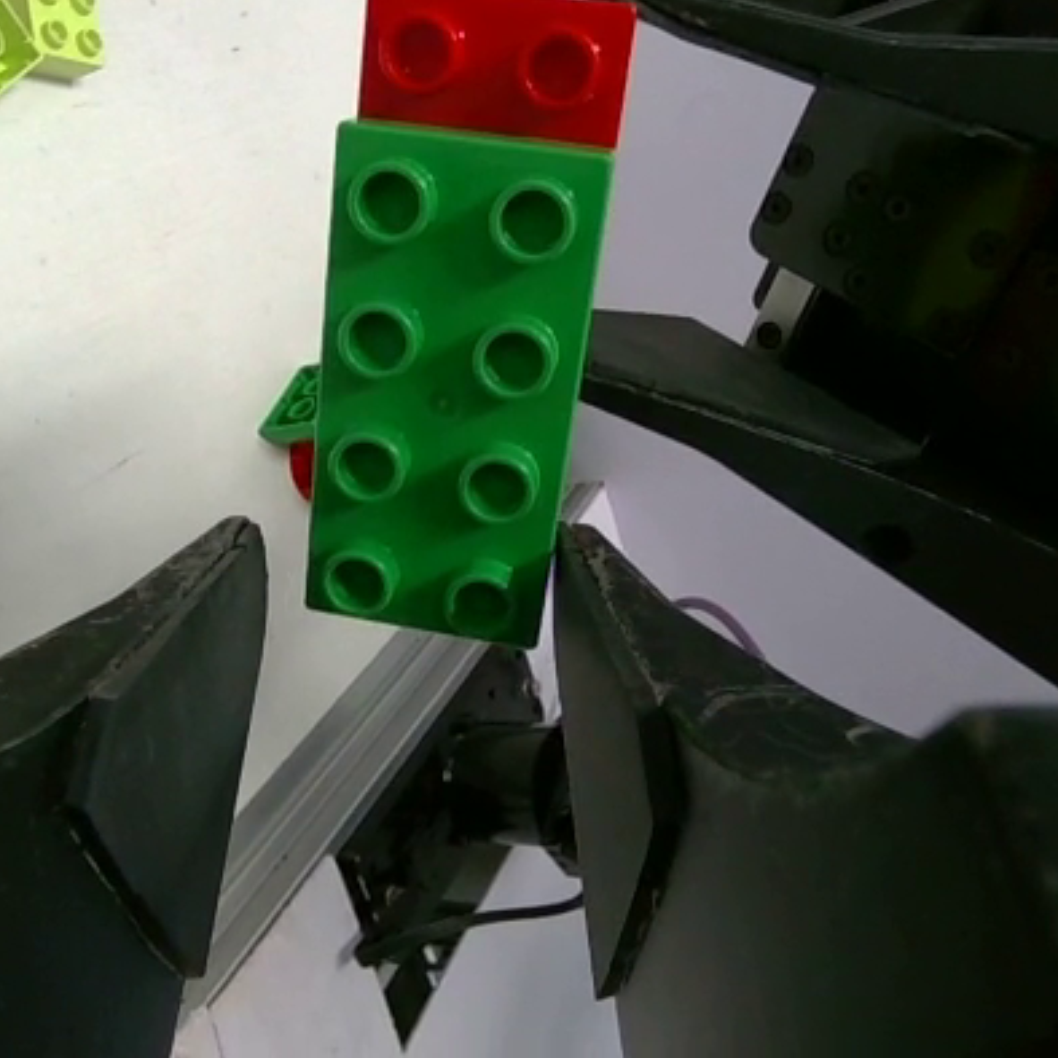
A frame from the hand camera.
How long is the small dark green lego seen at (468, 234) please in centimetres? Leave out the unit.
6.2
